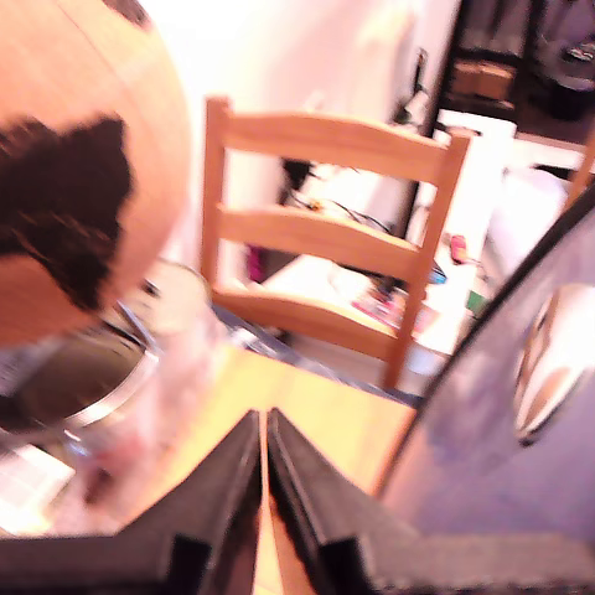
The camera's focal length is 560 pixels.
Measured side to side, is the wooden chair at pixel (327, 236) larger than 48 cm? (Y/N)
Answer: N
In terms of depth, which comes first from the camera: the wooden chair at pixel (327, 236) or the wooden globe at pixel (13, 161)?
Answer: It looks like the wooden globe is nearer.
